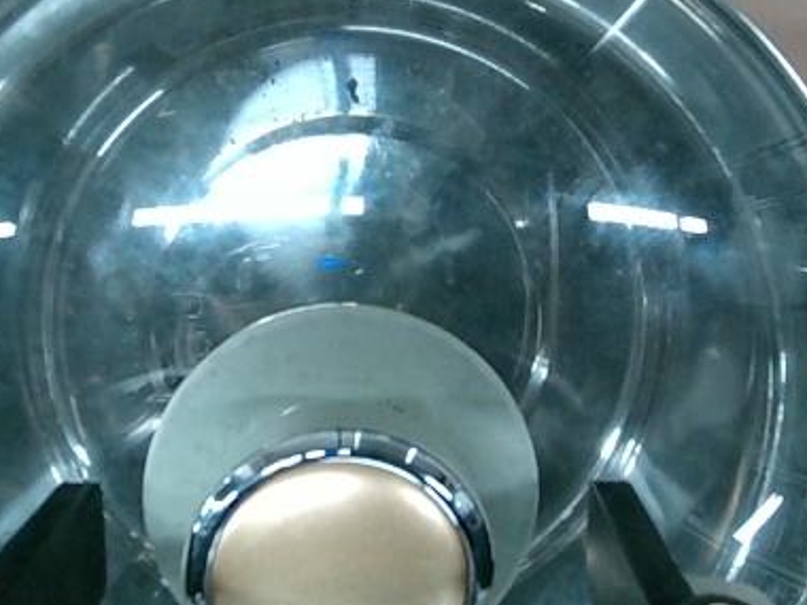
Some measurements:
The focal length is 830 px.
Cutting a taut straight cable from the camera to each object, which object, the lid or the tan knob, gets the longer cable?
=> the lid
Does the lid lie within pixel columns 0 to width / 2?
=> yes
